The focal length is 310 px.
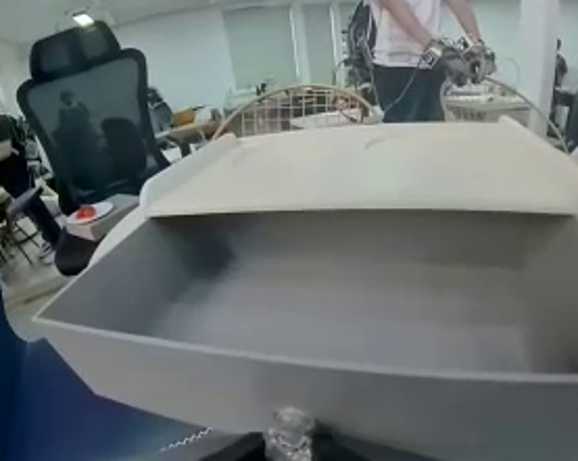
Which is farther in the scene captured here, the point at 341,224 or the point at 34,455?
the point at 34,455

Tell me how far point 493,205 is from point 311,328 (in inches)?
4.08

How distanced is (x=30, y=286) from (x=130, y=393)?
2666 millimetres

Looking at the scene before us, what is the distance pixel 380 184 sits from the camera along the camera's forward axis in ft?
0.50

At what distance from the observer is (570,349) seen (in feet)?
0.34

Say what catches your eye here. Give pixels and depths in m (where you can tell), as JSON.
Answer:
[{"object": "drawer", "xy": [362, 309], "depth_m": 0.160}, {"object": "small clear knob", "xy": [286, 430]}]

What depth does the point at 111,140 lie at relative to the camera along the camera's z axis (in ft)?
3.83

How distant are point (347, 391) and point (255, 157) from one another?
18.4 cm

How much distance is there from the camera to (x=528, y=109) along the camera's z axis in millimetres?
2234

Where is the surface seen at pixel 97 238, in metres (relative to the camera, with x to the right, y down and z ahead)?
(-0.586, 0.011, 0.885)

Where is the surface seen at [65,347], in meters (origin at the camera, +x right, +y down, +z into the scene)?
(-0.104, 0.050, 0.121)

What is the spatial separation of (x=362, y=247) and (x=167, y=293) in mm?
126

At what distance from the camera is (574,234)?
11.3 centimetres

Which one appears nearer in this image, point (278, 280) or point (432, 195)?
point (432, 195)

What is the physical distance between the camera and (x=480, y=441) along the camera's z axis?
3.24 inches

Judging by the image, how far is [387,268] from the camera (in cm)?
19.3

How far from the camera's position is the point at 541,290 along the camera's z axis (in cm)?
13.9

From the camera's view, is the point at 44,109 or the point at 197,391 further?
the point at 44,109
